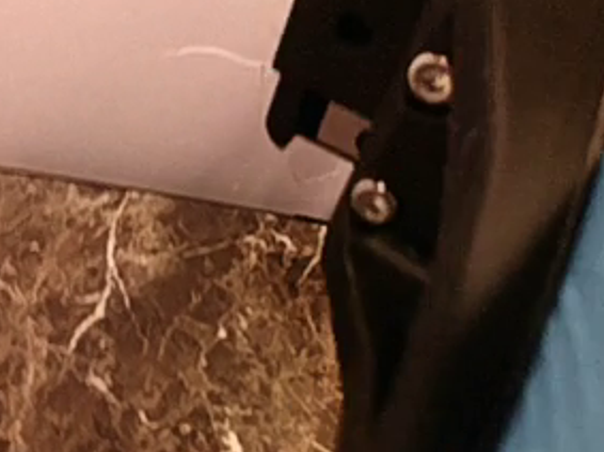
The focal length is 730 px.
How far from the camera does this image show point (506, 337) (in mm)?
51

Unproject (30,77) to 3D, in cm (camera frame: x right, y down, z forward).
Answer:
(-25.5, -14.5, 65.6)

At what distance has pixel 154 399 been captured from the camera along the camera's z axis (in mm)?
424

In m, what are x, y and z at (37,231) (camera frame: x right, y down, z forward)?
(-0.205, 0.001, 0.545)

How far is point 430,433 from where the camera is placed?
4.8cm

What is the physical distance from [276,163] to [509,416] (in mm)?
646

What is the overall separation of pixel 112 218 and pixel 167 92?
14.6 centimetres

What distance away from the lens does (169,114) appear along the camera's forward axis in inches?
26.36

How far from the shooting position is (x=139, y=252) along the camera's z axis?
0.545m

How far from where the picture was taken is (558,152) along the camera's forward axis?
5.8 centimetres

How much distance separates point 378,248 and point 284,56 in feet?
0.124

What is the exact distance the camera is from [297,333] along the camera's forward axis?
0.500 meters

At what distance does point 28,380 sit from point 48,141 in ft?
1.109

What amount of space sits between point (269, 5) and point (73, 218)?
244 millimetres

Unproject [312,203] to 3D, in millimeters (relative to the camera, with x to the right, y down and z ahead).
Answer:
(10, -22, 709)

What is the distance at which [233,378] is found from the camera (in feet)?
1.479

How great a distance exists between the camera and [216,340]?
48.0 centimetres

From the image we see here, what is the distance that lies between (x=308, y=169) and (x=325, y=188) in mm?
26
